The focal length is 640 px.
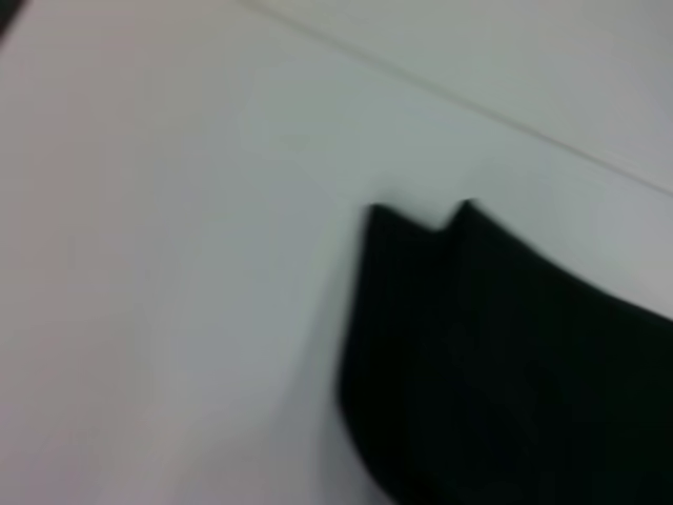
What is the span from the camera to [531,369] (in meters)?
0.311

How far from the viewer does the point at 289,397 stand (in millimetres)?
259

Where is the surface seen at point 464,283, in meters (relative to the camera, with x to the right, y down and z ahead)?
(0.067, 0.013, 0.319)

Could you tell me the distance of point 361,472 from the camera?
0.854 feet

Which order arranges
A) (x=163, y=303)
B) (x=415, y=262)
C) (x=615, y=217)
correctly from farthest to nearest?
(x=615, y=217), (x=415, y=262), (x=163, y=303)

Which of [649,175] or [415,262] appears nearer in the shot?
[415,262]

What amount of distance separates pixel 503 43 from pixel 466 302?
0.208 metres

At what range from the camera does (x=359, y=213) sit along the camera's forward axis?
316mm

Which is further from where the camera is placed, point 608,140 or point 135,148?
point 608,140

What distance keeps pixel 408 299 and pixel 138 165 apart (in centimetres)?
13.7

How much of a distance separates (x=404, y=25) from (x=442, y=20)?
3.4cm

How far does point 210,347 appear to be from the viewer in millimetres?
254

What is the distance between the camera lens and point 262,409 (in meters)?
0.252

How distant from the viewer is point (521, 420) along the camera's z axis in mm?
296

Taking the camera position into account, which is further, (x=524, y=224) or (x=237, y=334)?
(x=524, y=224)

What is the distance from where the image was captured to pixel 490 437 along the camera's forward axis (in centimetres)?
28.7

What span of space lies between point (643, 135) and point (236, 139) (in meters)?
0.304

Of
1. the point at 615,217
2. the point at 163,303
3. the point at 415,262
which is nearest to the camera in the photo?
the point at 163,303

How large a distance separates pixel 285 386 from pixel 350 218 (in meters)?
0.093

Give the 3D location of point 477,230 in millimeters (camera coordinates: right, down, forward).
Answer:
(79, -14, 340)

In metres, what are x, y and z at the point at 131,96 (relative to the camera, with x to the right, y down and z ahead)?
(-0.089, -0.073, 0.293)

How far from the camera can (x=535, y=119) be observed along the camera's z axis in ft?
1.338

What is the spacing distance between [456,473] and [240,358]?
105mm
